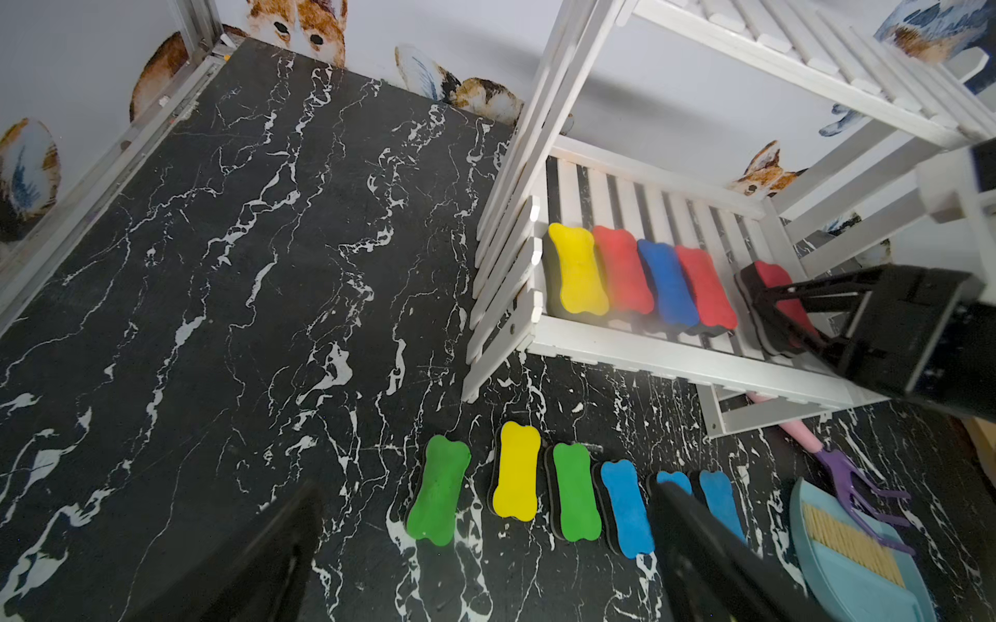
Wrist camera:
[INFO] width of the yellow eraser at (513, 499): 0.034m.
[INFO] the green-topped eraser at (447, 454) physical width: 0.032m.
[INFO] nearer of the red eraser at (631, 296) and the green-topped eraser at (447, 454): The red eraser.
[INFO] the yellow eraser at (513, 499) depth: 0.291m.
